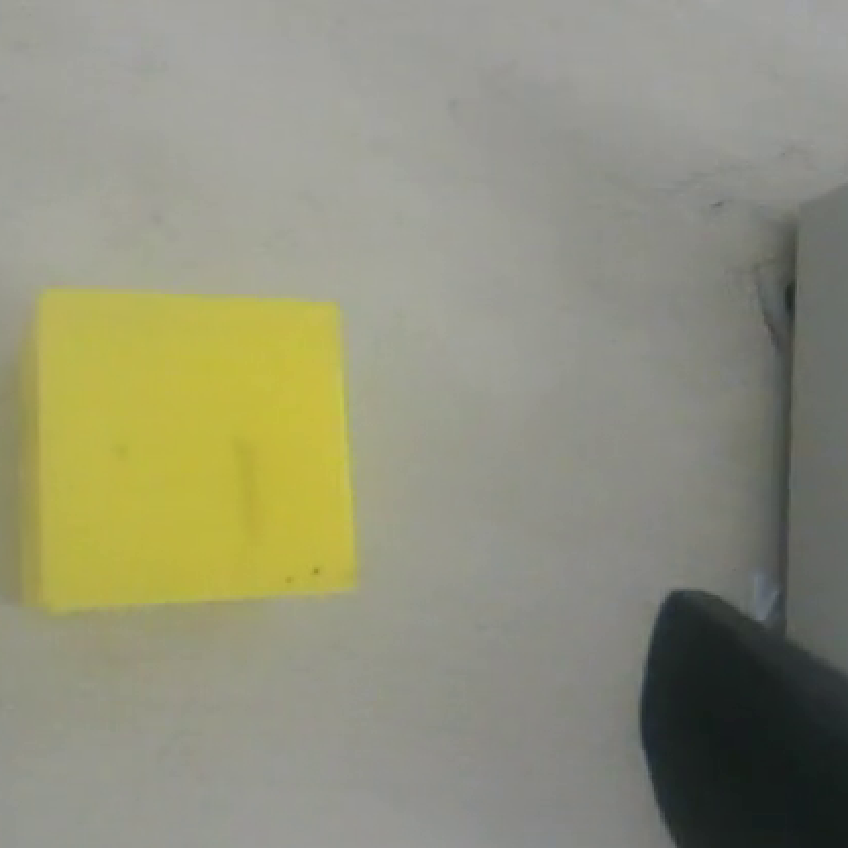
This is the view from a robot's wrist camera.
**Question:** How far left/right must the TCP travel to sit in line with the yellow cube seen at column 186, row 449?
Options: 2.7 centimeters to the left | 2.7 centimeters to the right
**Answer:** 2.7 centimeters to the left

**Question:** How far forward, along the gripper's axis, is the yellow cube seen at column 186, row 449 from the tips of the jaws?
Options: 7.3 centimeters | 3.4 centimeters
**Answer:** 7.3 centimeters

